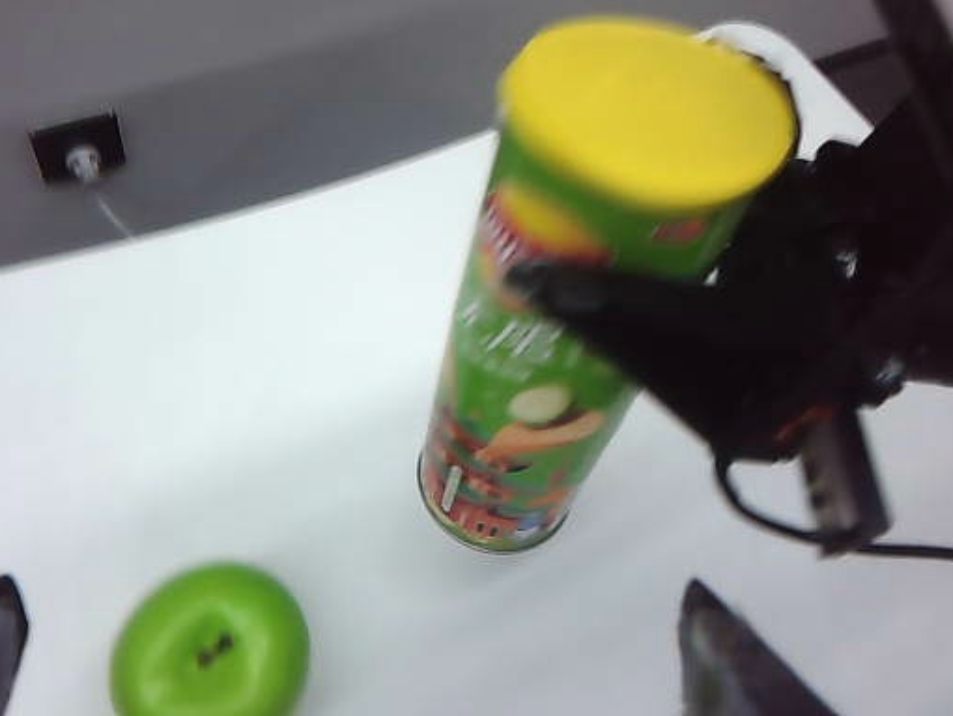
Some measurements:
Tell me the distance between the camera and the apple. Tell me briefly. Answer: Roughly 13.2 inches from the viewpoint.
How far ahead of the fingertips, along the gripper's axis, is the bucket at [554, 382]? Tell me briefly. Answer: Close to 5.8 inches.
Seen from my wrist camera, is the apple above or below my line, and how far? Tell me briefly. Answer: Jog 8.7 inches down.
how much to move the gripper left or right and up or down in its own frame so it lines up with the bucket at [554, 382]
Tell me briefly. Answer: Move the gripper 1.8 inches right and 3.0 inches down.
